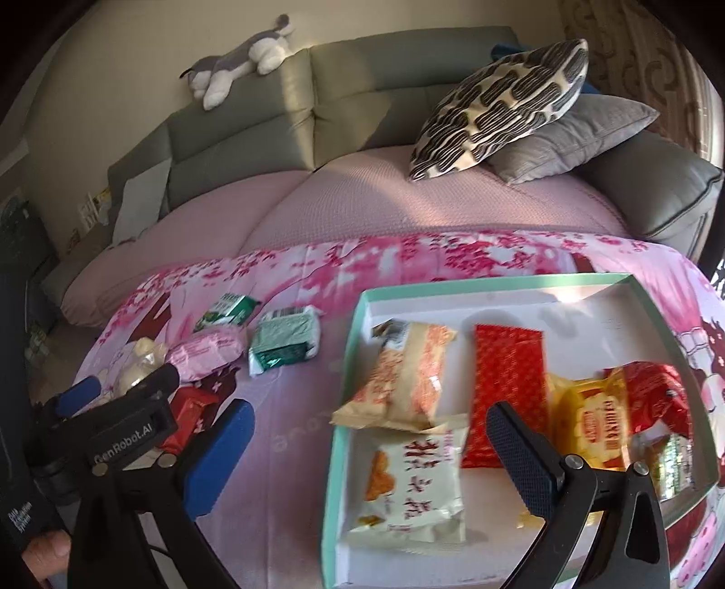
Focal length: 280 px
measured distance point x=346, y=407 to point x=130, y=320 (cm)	44.1
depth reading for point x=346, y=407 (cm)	16.2
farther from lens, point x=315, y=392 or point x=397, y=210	point x=397, y=210
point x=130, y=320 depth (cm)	35.1
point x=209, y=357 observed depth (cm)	23.4
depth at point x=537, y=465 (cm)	6.5
